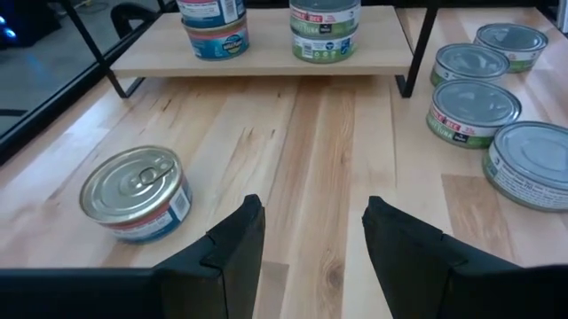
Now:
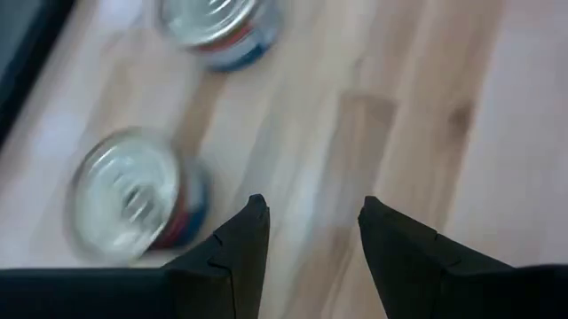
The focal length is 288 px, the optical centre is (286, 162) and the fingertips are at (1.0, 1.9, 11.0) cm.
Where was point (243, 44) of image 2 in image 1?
[160, 220]
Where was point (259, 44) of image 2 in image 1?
[176, 218]
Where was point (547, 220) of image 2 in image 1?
out of view
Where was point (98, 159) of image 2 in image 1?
out of view
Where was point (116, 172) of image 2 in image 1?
out of view
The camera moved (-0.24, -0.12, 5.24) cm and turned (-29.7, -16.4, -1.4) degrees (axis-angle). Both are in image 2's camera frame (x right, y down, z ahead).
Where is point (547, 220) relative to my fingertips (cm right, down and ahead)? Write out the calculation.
Match in image 1: out of view, so can't triangulate
Depth by eye ≈ 15.8 cm
Right of the camera ≈ 14.5 cm
Down from the camera ≈ 3.2 cm
From the fingertips = (right, down, depth) - fingertips = (14.5, 3.2, 15.8) - (1.0, 1.9, 11.0) = (13.5, 1.3, 4.8) cm
Between the fingers? no
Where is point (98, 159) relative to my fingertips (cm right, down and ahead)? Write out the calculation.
Match in image 1: out of view, so can't triangulate
Depth by eye ≈ 20.2 cm
Right of the camera ≈ -13.4 cm
Down from the camera ≈ -0.2 cm
From the fingertips = (right, down, depth) - fingertips = (-13.4, -0.2, 20.2) - (1.0, 1.9, 11.0) = (-14.4, -2.1, 9.2) cm
Between the fingers? no
